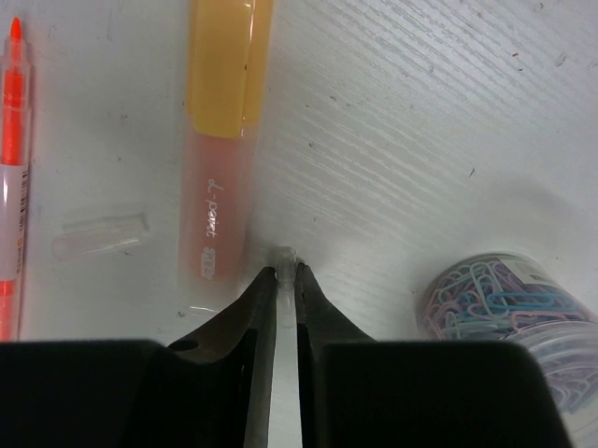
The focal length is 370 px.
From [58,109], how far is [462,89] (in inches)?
5.32

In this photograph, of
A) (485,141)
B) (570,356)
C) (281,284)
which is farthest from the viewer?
(281,284)

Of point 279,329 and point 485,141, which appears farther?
point 279,329

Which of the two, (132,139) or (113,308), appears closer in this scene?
(132,139)

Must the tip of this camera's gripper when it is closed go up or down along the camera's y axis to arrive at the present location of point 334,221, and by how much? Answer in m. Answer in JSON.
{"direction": "up", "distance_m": 0.021}

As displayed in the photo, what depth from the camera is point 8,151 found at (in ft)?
0.390

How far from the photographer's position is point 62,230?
0.140 meters

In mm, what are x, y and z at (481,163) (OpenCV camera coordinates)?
(66, -23, 134)

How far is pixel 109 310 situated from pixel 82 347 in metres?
0.139

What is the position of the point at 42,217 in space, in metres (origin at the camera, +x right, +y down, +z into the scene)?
(-0.098, -0.003, 0.138)

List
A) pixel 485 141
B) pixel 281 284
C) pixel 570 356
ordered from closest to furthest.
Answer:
pixel 570 356
pixel 485 141
pixel 281 284

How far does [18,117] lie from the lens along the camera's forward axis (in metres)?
0.117

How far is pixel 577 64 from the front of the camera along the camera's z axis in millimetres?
120

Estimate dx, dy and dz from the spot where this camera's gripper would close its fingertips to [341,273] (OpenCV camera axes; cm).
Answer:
(2.2, 0.0, 0.2)

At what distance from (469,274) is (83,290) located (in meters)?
0.156

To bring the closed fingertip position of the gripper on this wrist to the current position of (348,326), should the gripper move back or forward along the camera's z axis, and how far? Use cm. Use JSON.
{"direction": "back", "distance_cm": 6.3}

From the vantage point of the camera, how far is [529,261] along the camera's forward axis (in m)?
0.148

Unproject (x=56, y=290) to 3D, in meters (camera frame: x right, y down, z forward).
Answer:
(-0.101, 0.027, 0.151)

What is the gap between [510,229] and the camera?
0.145 meters

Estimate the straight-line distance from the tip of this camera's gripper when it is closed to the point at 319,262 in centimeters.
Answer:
1.3

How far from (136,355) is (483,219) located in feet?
0.461

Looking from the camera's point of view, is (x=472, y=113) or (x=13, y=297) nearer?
(x=472, y=113)

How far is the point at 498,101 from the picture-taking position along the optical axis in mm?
125

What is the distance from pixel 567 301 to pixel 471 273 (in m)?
0.032

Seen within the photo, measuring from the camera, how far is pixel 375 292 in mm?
156

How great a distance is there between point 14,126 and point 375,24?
11.9cm

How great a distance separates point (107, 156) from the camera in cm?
12.9
